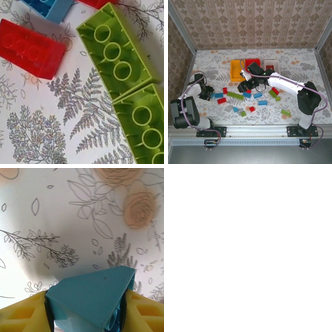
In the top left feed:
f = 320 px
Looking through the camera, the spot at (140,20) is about 24.4 centimeters away.
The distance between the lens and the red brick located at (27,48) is 26.8 centimeters.
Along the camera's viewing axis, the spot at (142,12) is 24.5 centimeters out.
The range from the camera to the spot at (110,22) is 24.3 centimeters.
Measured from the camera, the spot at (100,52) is 24.1 centimeters away.
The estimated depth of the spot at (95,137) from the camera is 25.1 centimeters.
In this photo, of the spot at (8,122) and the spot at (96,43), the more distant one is the spot at (8,122).
